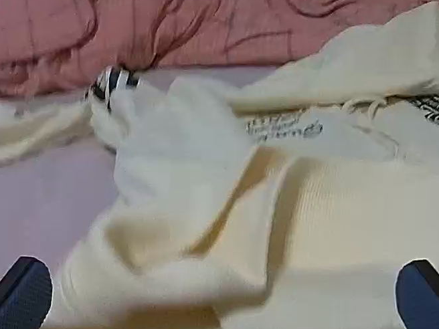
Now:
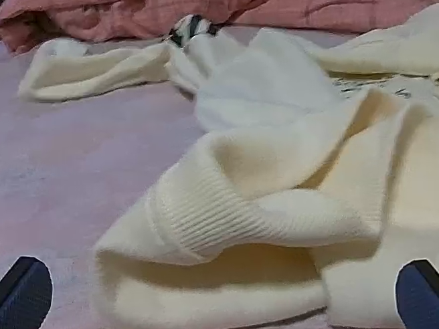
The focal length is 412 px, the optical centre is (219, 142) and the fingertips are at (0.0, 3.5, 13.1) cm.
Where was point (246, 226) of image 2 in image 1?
[138, 296]
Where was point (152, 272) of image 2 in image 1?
out of view
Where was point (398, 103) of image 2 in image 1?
[287, 155]
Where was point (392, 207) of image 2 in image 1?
[287, 256]
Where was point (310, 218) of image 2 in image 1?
[193, 284]
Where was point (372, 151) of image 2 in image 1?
[256, 210]
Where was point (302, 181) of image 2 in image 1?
[194, 245]
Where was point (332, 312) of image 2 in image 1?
out of view
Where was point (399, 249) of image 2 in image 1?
[297, 294]
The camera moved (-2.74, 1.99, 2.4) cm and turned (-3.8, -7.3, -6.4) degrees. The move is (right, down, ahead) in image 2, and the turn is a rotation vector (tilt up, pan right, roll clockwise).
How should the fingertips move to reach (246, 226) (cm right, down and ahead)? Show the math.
In image 1: (138, 296)
Lens distortion: too large to triangulate
Depth by eye ≈ 13.9 cm
Right of the camera = (x - centre x) * depth / focal length = (246 - 219) * 13.9 / 412 = 0.9 cm
Down from the camera = (y - centre y) * depth / focal length = (226 - 142) * 13.9 / 412 = 2.8 cm
Offset = (right, down, depth) - fingertips = (0.9, 2.8, 13.9) - (0.0, 3.5, 13.1) = (0.9, -0.7, 0.8) cm
Between the fingers? maybe
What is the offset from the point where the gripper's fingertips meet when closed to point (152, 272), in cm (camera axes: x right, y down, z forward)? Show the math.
In image 1: out of view, so can't triangulate
Depth by eye ≈ 16.9 cm
Right of the camera ≈ -2.9 cm
Down from the camera ≈ 5.6 cm
Offset = (right, down, depth) - fingertips = (-2.9, 5.6, 16.9) - (0.0, 3.5, 13.1) = (-2.9, 2.1, 3.8) cm
Between the fingers? no
